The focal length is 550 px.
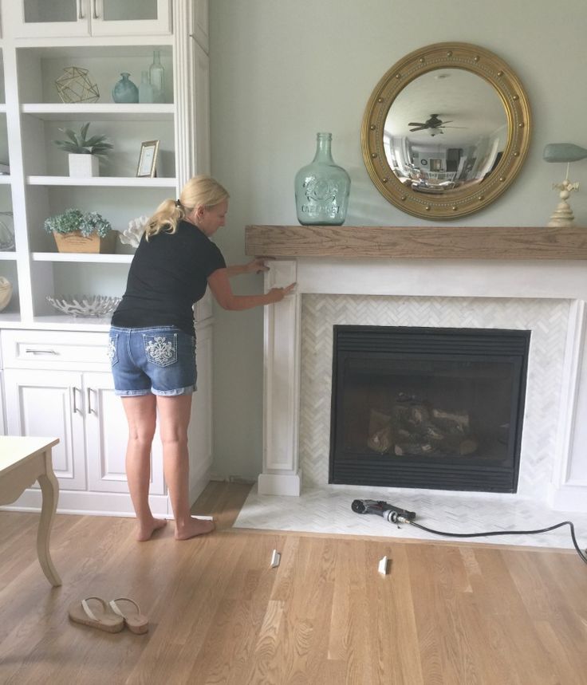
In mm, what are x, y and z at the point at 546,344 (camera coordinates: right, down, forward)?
(1219, 12, 2652)

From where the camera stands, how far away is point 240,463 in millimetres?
2914

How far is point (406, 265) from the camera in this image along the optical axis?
254 centimetres

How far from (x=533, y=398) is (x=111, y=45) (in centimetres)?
250

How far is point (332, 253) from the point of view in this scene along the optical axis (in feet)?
7.97

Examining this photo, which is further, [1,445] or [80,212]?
[80,212]

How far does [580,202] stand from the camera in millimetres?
2545

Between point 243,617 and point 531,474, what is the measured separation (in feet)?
5.42

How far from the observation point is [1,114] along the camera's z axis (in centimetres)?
264

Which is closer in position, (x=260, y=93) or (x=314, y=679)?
(x=314, y=679)

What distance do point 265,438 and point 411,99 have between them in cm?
174

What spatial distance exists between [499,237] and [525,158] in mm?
464

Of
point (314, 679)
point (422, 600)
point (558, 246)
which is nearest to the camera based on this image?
point (314, 679)

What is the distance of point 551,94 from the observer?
8.14 feet

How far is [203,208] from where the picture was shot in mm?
2154

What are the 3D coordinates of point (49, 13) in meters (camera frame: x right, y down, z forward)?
(-1.04, -1.39, 2.33)

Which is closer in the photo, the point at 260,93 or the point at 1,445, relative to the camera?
the point at 1,445

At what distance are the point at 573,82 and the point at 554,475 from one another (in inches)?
71.8

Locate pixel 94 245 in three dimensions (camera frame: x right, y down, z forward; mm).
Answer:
(-896, -438, 2482)

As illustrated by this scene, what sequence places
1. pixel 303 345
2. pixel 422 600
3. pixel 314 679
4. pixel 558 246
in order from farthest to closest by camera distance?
pixel 303 345 → pixel 558 246 → pixel 422 600 → pixel 314 679

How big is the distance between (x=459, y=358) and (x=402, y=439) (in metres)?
0.53

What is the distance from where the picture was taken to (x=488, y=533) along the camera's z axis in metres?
2.40

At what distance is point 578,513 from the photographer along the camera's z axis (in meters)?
2.61
